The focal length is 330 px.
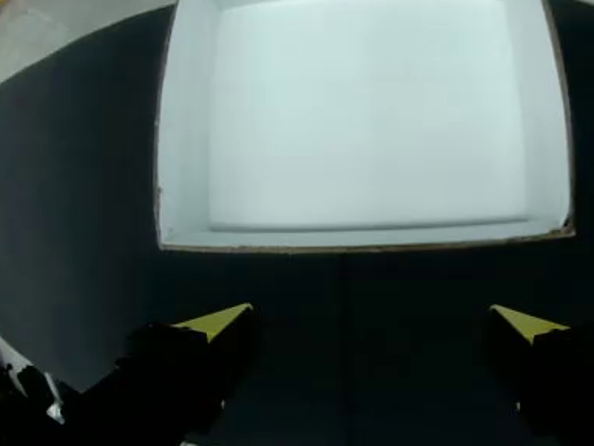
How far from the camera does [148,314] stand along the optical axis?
43.2 centimetres

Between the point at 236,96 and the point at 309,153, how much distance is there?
0.377ft

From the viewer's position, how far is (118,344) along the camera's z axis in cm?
46.1

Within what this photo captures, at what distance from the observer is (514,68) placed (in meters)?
0.282

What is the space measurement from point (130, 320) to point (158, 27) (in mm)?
431

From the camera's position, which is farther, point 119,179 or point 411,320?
point 119,179

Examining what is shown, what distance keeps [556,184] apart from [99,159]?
584 millimetres

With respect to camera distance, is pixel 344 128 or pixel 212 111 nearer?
pixel 344 128

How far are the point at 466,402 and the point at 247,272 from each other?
1.063ft

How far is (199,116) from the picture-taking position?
0.354m

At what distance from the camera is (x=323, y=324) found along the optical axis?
0.368 metres

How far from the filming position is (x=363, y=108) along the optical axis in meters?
0.331

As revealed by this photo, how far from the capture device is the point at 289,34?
34.2 cm

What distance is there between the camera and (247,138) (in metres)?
0.365

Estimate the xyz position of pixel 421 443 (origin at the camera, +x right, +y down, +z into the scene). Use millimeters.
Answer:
(151, 318, 359)

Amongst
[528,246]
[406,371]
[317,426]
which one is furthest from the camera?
[317,426]

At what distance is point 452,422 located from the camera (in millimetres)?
345

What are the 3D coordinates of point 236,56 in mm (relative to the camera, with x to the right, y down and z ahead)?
(-83, -198, 360)

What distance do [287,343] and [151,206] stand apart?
0.807 ft

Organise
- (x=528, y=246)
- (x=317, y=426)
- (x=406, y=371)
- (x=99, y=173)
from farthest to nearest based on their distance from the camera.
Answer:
1. (x=99, y=173)
2. (x=317, y=426)
3. (x=406, y=371)
4. (x=528, y=246)

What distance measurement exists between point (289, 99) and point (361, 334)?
0.280 meters

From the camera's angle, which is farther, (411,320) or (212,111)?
(212,111)

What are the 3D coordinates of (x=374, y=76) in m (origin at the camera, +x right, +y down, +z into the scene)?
(0.080, -0.160, 0.324)
